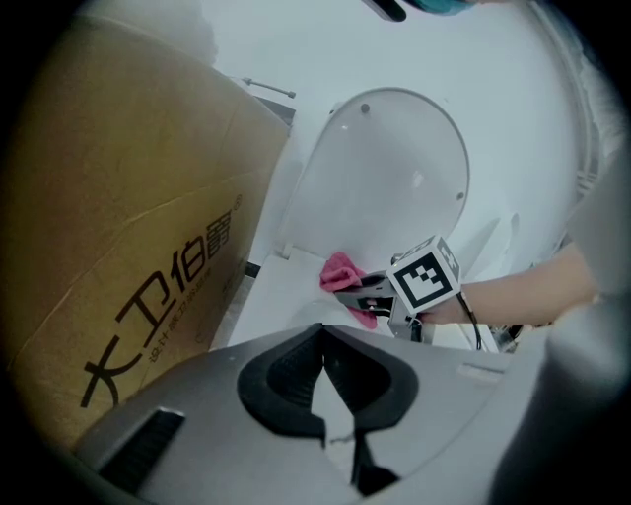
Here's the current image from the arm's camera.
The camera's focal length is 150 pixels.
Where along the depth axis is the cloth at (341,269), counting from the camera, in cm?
25.6 cm
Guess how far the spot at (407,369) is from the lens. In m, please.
0.043 m
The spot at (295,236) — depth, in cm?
29.9 cm
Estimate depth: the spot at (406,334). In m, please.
0.181 m
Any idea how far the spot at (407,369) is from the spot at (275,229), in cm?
57.9 cm
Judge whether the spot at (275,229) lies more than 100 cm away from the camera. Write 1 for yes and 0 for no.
0
